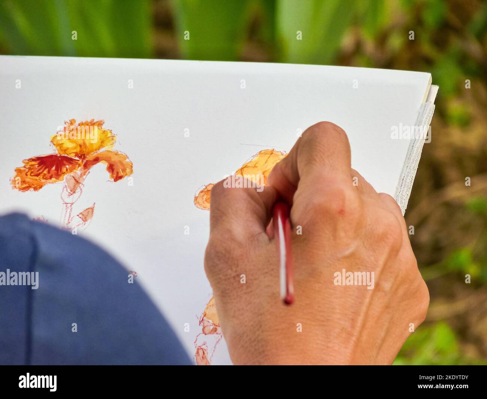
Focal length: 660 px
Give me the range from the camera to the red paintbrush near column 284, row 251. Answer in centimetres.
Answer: 27.8 cm
